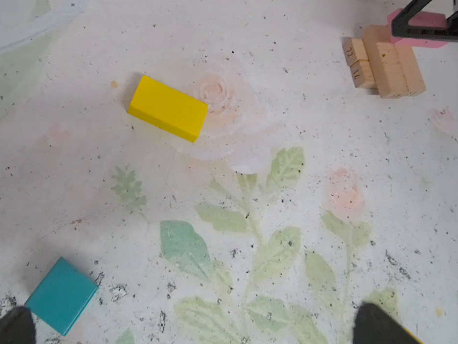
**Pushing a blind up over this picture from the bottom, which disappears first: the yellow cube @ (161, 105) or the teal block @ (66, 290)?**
the teal block

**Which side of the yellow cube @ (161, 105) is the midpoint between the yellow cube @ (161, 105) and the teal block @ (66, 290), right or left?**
left

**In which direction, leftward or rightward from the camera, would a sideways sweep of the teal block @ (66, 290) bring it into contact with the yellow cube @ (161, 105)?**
rightward

